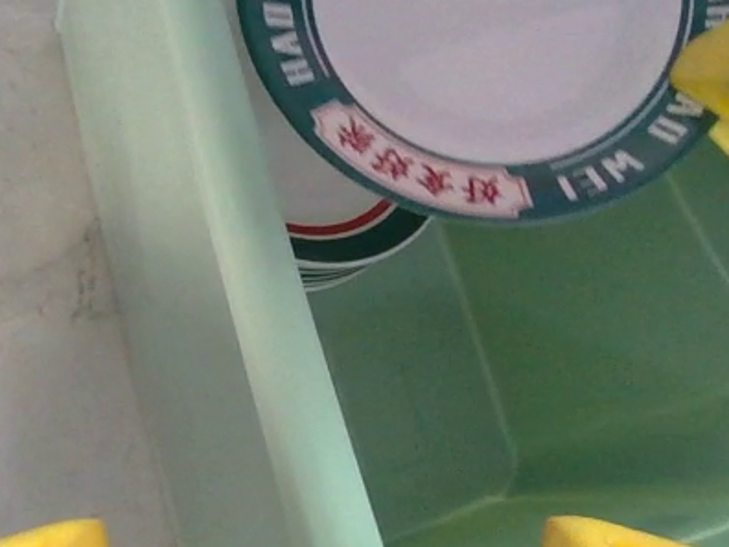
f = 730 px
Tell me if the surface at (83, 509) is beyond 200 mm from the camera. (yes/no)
yes
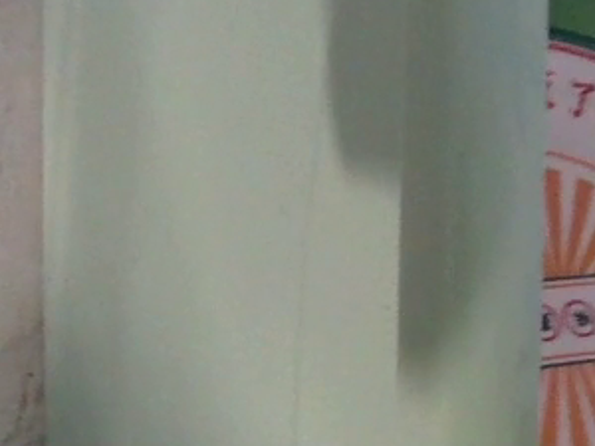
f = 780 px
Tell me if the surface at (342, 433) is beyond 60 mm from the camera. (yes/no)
yes
